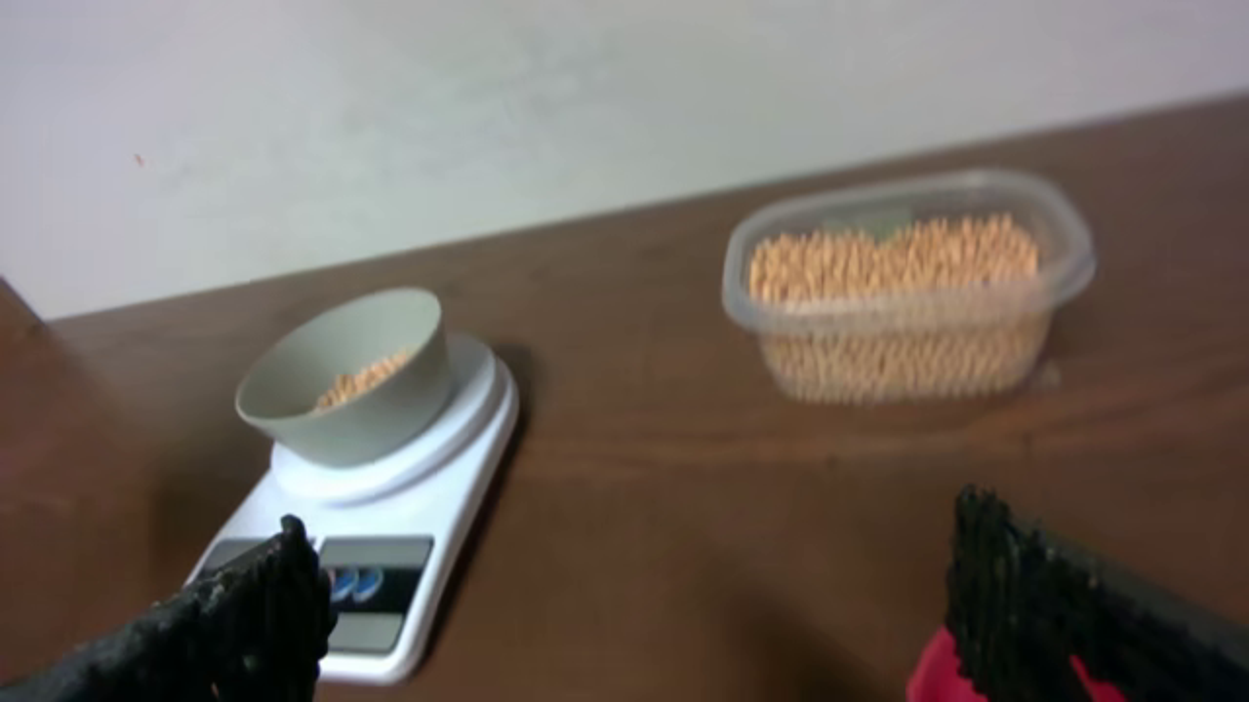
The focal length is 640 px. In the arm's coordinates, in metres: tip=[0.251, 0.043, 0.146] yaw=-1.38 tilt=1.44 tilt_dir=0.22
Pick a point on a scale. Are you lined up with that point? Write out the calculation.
Scale: pixel (387, 509)
Spot straight below the gripper: below the picture
Offset right in the picture: about -0.158 m
Offset up in the picture: about 0.169 m
Picture right, in the arm's axes = (cos(yaw), sin(yaw)) = (cos(-1.38), sin(-1.38)) = (0.190, -0.982)
Picture up, in the arm's axes = (-sin(yaw), cos(yaw)) = (0.982, 0.190)
Move = offset right * picture right + offset up * picture up = -0.158 * (0.190, -0.982) + 0.169 * (0.982, 0.190) = (0.136, 0.187) m
Target = tip + move = (0.251, 0.043) + (0.136, 0.187) = (0.387, 0.230) m
Distance to move = sqrt(0.136^2 + 0.187^2) = 0.231 m
Lined up (within 0.02 m)? 0.231 >= 0.02, so no
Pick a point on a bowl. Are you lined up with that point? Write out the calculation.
Bowl: pixel (387, 322)
Spot straight below the gripper: below the picture
Offset right in the picture: about -0.170 m
Offset up in the picture: about 0.280 m
Picture right, in the arm's axes = (cos(yaw), sin(yaw)) = (cos(-1.38), sin(-1.38)) = (0.190, -0.982)
Picture up, in the arm's axes = (-sin(yaw), cos(yaw)) = (0.982, 0.190)
Move = offset right * picture right + offset up * picture up = -0.170 * (0.190, -0.982) + 0.280 * (0.982, 0.190) = (0.243, 0.220) m
Target = tip + move = (0.251, 0.043) + (0.243, 0.220) = (0.494, 0.263) m
Distance to move = sqrt(0.243^2 + 0.220^2) = 0.328 m
Lined up (within 0.02 m)? 0.328 >= 0.02, so no
